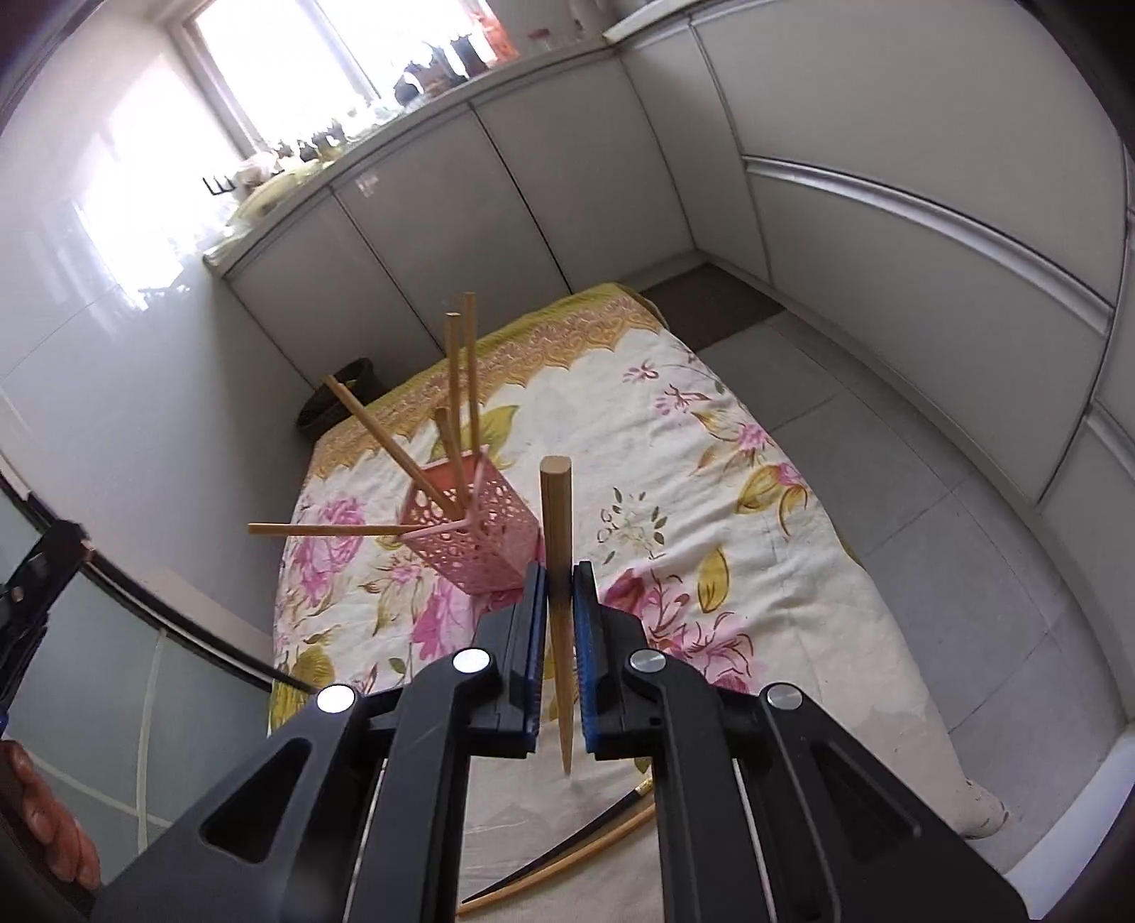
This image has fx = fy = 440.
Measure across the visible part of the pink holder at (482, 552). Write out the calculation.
True size ≈ 9.3 cm
Edges: (429, 564), (517, 494)
Apparent size = √((517 − 429)² + (564 − 494)²) = 112 px
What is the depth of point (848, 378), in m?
0.722
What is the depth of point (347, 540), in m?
0.510
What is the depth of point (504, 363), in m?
0.619
